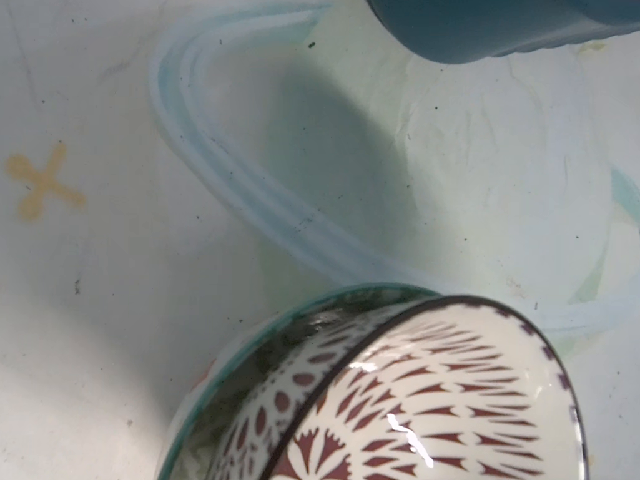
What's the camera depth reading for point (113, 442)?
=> ~125 millimetres
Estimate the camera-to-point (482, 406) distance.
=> ~136 millimetres
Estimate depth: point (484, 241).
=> ~213 millimetres
